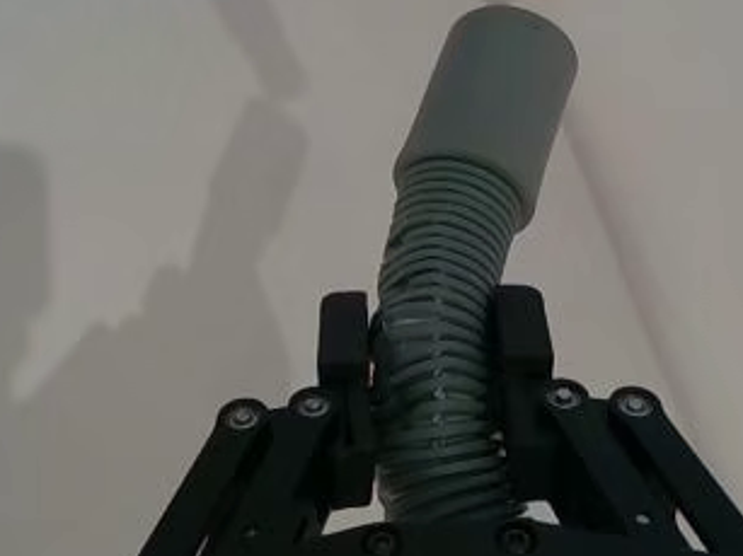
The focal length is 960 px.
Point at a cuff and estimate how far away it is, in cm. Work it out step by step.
Position in the image: (492, 90)
Edge pixels: (429, 84), (555, 134)
Apparent size = √((555 - 429)² + (134 - 84)²) = 136 px
True size ≈ 2.6 cm
Distance = focal length · true size / apparent size = 960 · 2.6 / 136 = 18.4 cm
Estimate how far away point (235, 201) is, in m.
0.300
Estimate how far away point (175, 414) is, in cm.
26.4
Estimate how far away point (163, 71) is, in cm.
30.2
